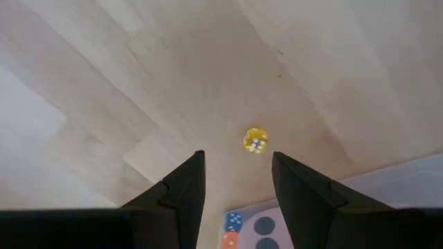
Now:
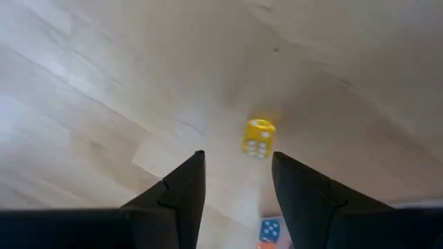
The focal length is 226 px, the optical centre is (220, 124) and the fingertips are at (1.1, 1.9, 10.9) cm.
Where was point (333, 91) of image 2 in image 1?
[306, 111]
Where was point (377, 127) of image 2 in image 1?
[325, 136]
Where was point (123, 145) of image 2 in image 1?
[124, 140]
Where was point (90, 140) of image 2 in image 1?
[89, 132]
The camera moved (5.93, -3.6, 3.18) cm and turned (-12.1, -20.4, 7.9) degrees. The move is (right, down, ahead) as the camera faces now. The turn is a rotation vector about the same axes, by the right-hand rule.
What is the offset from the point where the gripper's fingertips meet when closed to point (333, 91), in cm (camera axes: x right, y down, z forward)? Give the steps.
Match in image 1: (306, 111)
Lens distortion: small
Without the rotation = (306, 111) rotated by (12.1, 20.4, -7.9) degrees = (418, 30)
Parallax in x = 418 - 333 = 85 px
Pixels from centre = 418 - 220 = 198 px
Depth = (focal length × move right - pixels from centre × move ahead) / parallax = (226 × 5.93 - 198 × 3.18) / 85 = (1340.18 - 629.64) / 85 = 710.54 / 85 = 8.4 cm
Right of the camera = (x - centre x) × depth / focal length = (333 - 220) × 8.4 / 226 = 4.2 cm
Down from the camera = (y - centre y) × depth / focal length = (91 - 124) × 8.4 / 226 = -1.2 cm
From the fingertips = (right, down, depth) - fingertips = (4.2, -1.2, 8.4) - (1.1, 1.9, 10.9) = (3.1, -3.1, -2.5) cm
Is that point where the fingertips would close? no
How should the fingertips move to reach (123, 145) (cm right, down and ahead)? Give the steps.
Match in image 1: (124, 140)
Lens distortion: small
Without the rotation = (124, 140) rotated by (12.1, 20.4, -7.9) degrees = (209, 99)
Parallax in x = 209 - 123 = 86 px
Pixels from centre = 209 - 220 = -11 px
Depth = (focal length × move right - pixels from centre × move ahead) / parallax = (226 × 5.93 - (-11) × 3.18) / 86 = (1340.18 - (-34.98)) / 86 = 1375.16 / 86 = 16.0 cm
Right of the camera = (x - centre x) × depth / focal length = (123 - 220) × 16.0 / 226 = -6.9 cm
Down from the camera = (y - centre y) × depth / focal length = (145 - 124) × 16.0 / 226 = 1.5 cm
From the fingertips = (right, down, depth) - fingertips = (-6.9, 1.5, 16.0) - (1.1, 1.9, 10.9) = (-8.0, -0.4, 5.1) cm
Is that point where the fingertips would close? no
